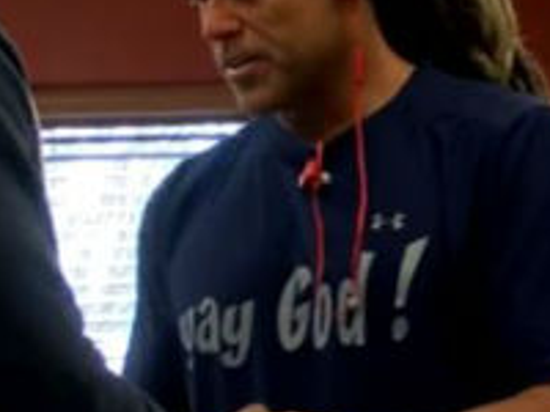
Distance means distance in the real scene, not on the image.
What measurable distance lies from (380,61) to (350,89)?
0.13 feet

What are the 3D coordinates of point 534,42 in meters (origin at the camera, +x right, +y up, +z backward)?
(0.64, 0.40, -6.02)

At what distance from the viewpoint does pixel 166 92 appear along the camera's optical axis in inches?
229

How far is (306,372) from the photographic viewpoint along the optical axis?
197cm

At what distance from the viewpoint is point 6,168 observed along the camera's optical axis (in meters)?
1.49

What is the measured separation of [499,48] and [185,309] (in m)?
0.36

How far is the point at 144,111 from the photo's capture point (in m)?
5.81

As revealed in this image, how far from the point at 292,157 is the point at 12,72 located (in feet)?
1.97

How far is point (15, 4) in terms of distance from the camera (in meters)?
5.71

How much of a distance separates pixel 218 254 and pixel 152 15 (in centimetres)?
374

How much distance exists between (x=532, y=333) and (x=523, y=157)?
14 centimetres

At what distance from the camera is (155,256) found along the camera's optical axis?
220 centimetres

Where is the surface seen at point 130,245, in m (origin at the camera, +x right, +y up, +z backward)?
(-0.35, -0.10, -5.86)

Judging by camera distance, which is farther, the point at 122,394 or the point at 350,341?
the point at 350,341

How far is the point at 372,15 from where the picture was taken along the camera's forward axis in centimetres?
208

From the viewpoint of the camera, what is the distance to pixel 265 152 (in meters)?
2.14

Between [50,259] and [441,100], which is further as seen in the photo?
[441,100]

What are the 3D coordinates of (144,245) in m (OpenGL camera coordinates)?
(-0.12, -0.04, -2.23)

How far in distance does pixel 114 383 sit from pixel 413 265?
459 mm

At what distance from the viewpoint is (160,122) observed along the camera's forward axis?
230 inches
